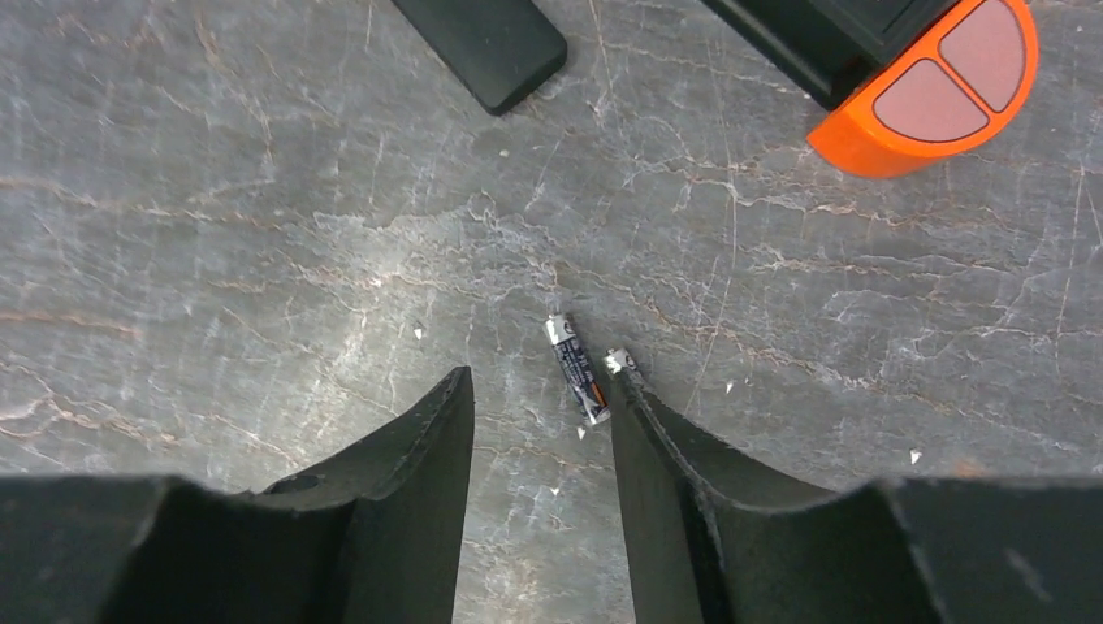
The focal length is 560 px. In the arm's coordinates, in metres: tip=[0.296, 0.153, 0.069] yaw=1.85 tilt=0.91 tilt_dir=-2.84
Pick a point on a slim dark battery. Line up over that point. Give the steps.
Slim dark battery: pixel (578, 368)
Where the gripper would land: (550, 361)
Offset right in the picture ≈ 0.010 m
Offset up in the picture ≈ -0.002 m
Picture right, in the arm's axes = (cos(yaw), sin(yaw)) = (cos(1.85), sin(1.85)) = (-0.276, 0.961)
Picture up, in the arm's axes = (-sin(yaw), cos(yaw)) = (-0.961, -0.276)
Move = offset right × picture right + offset up × picture up = 0.010 × (-0.276, 0.961) + (-0.002) × (-0.961, -0.276) = (-0.001, 0.010) m
New position = tip + move = (0.296, 0.153) + (-0.001, 0.010) = (0.295, 0.163) m
Length of the move = √((-0.001)² + 0.010²) = 0.010 m
Lined up to begin with (within 0.02 m)? 0.010 < 0.02, so yes
